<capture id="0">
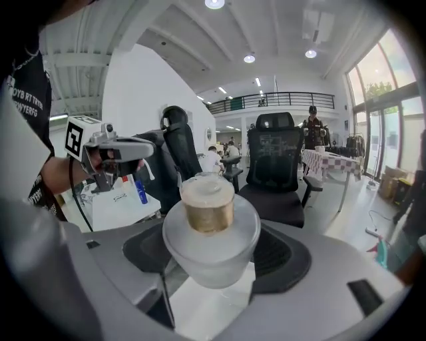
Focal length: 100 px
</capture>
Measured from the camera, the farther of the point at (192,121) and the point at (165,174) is the point at (192,121).
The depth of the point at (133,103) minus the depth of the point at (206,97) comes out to -4.68m.
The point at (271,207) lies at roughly 0.60m from the camera.
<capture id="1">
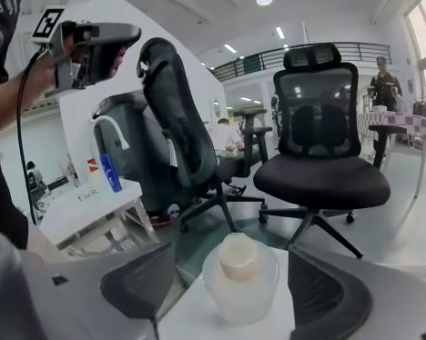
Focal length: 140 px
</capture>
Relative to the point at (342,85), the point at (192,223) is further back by 0.53m.
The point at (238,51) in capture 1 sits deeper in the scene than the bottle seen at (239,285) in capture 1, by 5.04m.
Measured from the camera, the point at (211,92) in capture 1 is 3.58m away.
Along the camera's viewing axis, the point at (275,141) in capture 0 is 0.83m out.
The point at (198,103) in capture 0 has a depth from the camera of 3.36m.
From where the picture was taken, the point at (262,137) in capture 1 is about 0.66m away.
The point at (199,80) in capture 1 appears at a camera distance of 3.14m.
